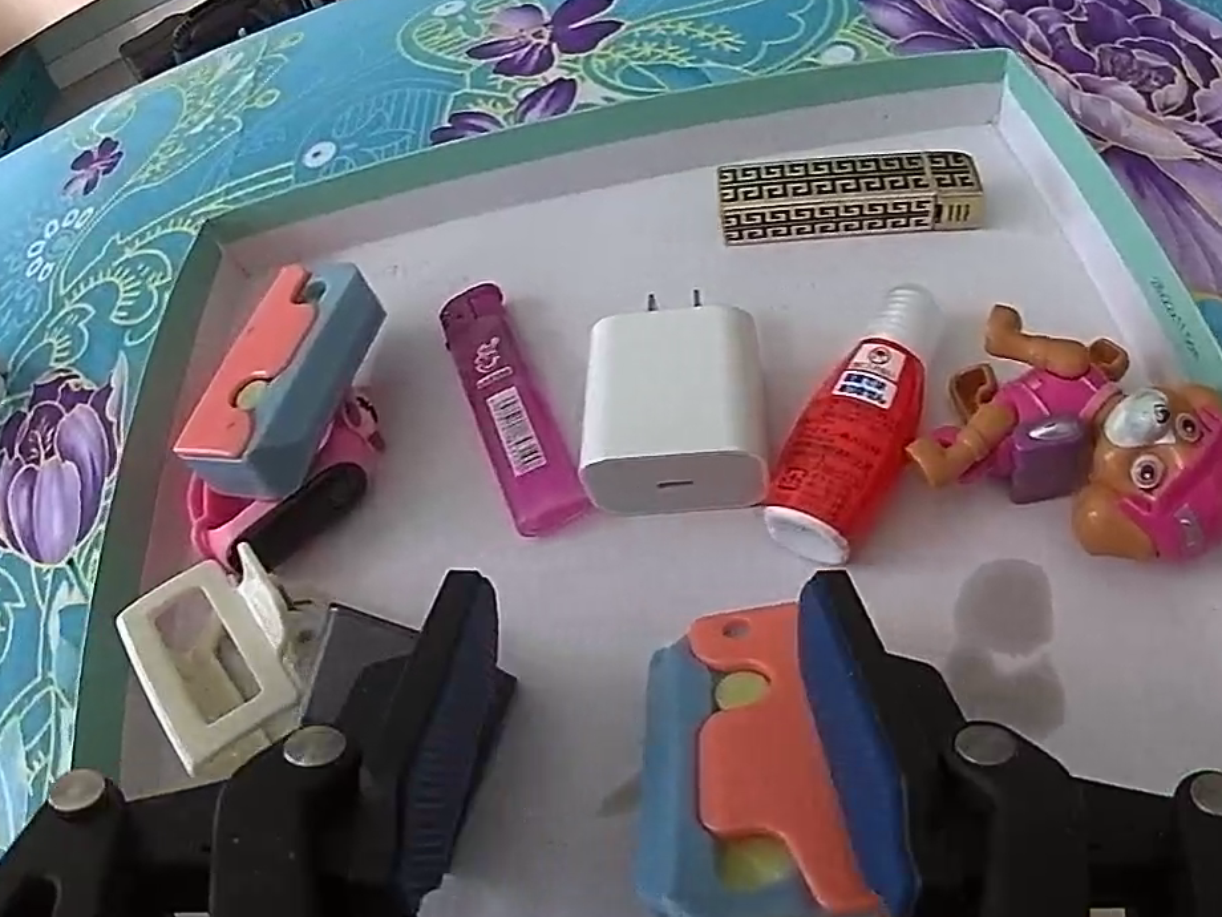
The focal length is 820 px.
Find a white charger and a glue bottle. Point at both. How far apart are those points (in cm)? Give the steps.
White charger: at (678, 437), depth ≈ 17.8 cm
Glue bottle: at (840, 463), depth ≈ 17.4 cm
Difference in the image plane ≈ 3.6 cm
Depth difference = 17.8 - 17.4 = 0.4 cm
Total distance = sqrt(difference in the image plane^2 + depth difference^2) = sqrt(3.6^2 + 0.4^2) = 3.6 cm
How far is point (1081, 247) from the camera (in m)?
0.219
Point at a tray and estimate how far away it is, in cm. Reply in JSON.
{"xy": [1149, 678], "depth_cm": 15.0}
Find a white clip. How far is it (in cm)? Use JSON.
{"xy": [219, 654], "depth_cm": 16.9}
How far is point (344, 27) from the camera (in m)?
0.367
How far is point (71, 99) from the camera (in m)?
1.388
